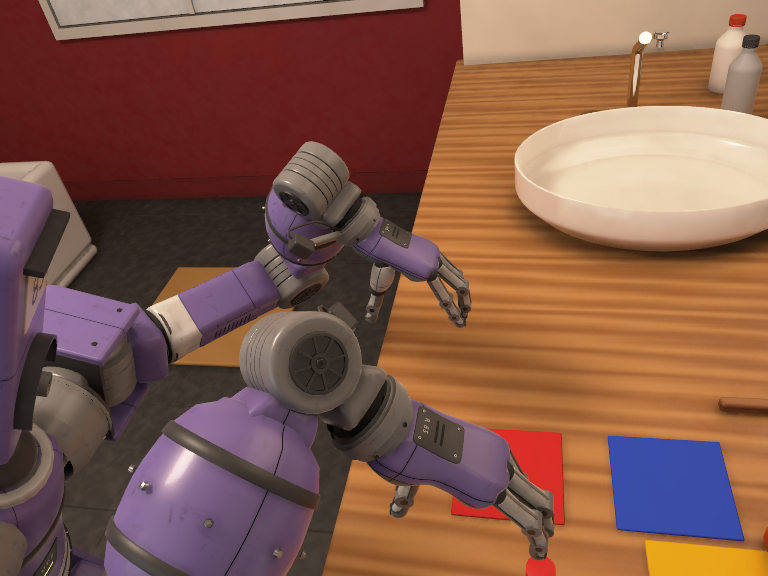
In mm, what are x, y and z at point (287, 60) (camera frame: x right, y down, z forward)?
(-438, -1033, 2915)

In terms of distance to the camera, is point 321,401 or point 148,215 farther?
point 148,215

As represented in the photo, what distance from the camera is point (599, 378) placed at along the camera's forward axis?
95.9 centimetres

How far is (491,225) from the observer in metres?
1.311

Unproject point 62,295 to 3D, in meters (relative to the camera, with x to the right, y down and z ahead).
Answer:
(-0.411, 0.010, 0.821)

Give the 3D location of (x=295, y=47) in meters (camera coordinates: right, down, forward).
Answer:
(-0.396, -1.075, 2.869)

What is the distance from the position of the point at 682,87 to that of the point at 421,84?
54.81 inches

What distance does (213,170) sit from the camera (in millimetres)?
3375

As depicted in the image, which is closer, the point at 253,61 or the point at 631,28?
the point at 631,28

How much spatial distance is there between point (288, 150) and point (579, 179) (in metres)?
2.094

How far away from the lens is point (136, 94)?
3.169 metres

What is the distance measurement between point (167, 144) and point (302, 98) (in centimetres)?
81.1

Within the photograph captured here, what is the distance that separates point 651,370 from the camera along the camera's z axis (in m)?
0.958

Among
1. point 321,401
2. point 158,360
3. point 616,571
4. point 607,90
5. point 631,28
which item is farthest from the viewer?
point 631,28

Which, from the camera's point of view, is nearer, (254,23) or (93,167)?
(254,23)

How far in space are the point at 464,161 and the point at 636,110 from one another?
39.2 centimetres

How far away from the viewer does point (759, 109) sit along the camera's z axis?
60.39 inches

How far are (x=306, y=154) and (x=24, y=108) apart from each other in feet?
10.703

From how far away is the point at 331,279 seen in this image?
9.047ft

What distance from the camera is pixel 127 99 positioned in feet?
10.488

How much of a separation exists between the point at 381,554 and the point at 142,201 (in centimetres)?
317.7

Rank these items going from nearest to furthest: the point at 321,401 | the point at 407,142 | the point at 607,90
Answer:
the point at 321,401 < the point at 607,90 < the point at 407,142

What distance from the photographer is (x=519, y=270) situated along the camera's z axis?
1.185m
